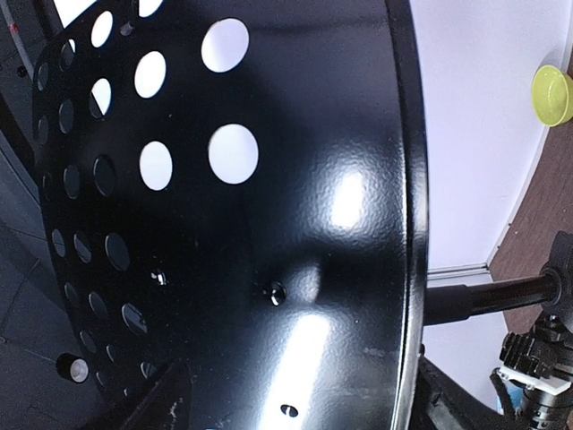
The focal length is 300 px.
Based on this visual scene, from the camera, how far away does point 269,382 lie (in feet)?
0.331

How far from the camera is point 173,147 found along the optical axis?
97mm

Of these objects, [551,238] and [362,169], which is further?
[551,238]

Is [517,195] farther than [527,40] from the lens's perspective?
Yes

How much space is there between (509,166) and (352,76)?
70.3 cm

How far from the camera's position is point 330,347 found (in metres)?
0.085

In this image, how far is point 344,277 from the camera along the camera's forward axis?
0.261 feet

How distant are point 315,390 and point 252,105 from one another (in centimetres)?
9.3

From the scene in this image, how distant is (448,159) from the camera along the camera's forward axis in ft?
1.930

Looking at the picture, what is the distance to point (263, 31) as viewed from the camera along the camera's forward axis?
0.244 feet

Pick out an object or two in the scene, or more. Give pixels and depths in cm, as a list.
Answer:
- desk (269, 225): 8.7 cm

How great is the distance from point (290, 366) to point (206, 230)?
0.054 meters

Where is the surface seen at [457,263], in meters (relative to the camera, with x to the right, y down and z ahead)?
(0.522, 0.159, 0.848)

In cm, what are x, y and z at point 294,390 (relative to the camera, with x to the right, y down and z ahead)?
(0.1, 6.3, 9.6)

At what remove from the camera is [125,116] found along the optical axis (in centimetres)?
10.6

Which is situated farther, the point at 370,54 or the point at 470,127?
the point at 470,127

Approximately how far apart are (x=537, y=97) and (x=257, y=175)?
634 mm

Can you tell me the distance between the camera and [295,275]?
0.086 m
